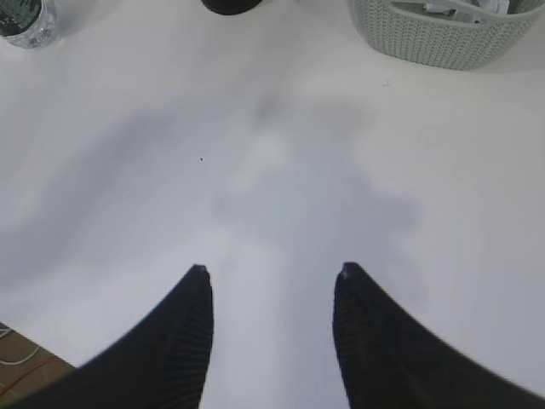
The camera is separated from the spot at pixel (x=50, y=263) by 15.4 inches.
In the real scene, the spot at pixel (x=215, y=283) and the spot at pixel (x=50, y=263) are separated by 6.3 inches, point to point.
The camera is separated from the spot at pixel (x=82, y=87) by 17.5 inches.
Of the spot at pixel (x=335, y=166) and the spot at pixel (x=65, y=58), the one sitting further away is the spot at pixel (x=65, y=58).
